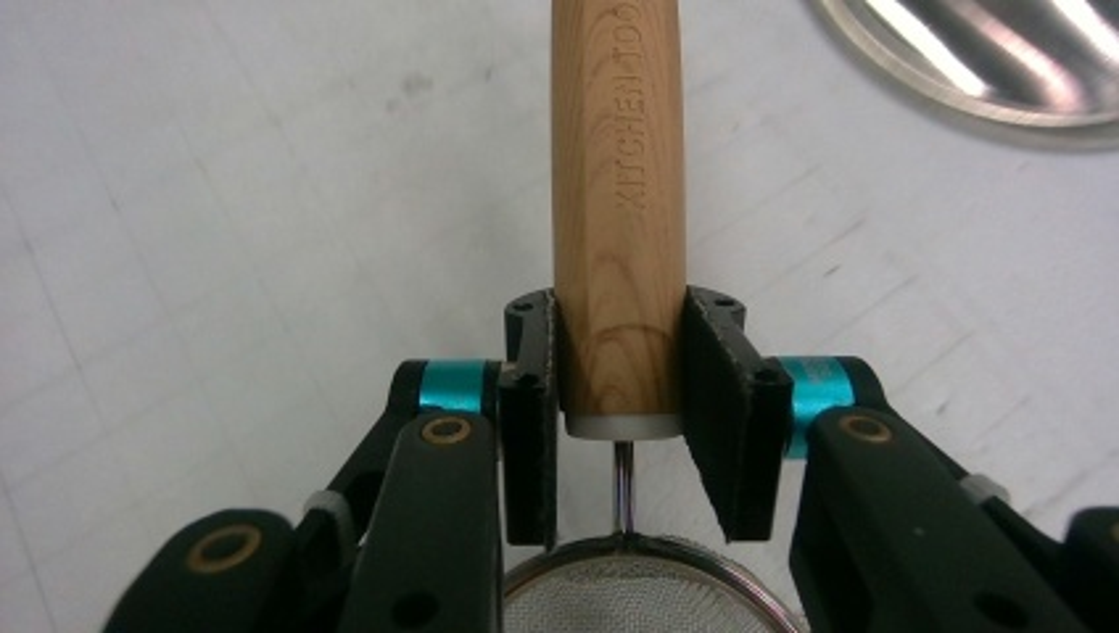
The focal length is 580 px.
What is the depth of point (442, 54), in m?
0.17
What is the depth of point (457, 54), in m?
0.17
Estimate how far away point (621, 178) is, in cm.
9.5
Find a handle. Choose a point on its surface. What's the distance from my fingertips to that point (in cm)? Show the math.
Where the fingertips would meet: pixel (604, 349), depth ≈ 11.2 cm
Handle: pixel (616, 35), depth ≈ 9.7 cm
Ahead = object depth - fingertip depth = 9.7 - 11.2 = -1.5 cm
Right of the fingertips ≈ 0.1 cm
Down from the fingertips ≈ -5.4 cm
Total distance = √(ahead² + right² + down²) = √((-1.5)² + 0.1² + (-5.4)²) = 5.6 cm
